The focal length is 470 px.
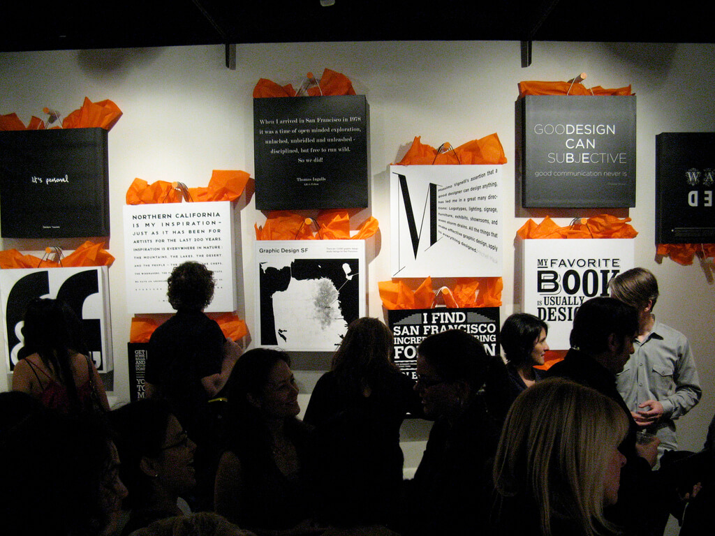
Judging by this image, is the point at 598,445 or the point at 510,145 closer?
the point at 598,445

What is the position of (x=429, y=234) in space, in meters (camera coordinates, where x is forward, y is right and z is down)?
(2.70, 0.42, -0.20)

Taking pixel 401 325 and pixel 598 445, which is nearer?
pixel 598 445

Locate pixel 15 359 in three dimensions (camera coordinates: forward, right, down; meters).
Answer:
(2.81, -2.06, 0.55)

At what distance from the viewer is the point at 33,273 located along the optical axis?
2785 millimetres

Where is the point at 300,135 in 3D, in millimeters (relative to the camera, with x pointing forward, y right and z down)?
(2697, -328, -767)

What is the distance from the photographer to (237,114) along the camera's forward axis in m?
2.77

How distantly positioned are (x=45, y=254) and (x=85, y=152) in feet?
2.22

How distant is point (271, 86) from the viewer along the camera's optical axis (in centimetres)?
272

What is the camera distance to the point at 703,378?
2.73 meters

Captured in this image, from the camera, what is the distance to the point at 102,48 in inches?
110

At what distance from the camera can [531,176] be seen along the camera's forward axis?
2664mm

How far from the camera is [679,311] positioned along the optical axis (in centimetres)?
274

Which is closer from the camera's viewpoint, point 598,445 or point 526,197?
point 598,445

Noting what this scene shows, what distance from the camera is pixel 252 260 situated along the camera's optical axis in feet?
9.16

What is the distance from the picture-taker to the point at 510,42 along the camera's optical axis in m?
2.71

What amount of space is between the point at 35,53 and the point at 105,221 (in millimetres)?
1114

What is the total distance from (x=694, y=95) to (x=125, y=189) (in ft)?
11.2

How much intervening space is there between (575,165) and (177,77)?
7.82 feet

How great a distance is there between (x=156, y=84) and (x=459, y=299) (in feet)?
7.23

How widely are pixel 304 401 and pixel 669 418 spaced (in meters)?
1.91
